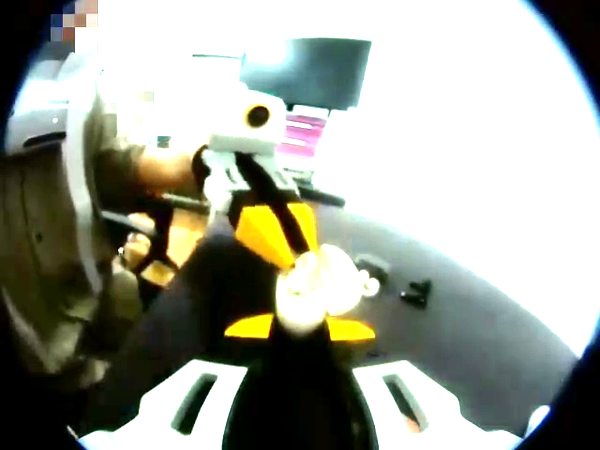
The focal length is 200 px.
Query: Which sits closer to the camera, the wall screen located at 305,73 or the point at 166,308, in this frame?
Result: point at 166,308
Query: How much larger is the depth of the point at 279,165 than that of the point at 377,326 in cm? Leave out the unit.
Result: 6.5
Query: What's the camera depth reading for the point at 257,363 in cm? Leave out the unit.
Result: 6.1
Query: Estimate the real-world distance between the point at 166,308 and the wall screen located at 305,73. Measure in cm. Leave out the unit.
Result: 87.9
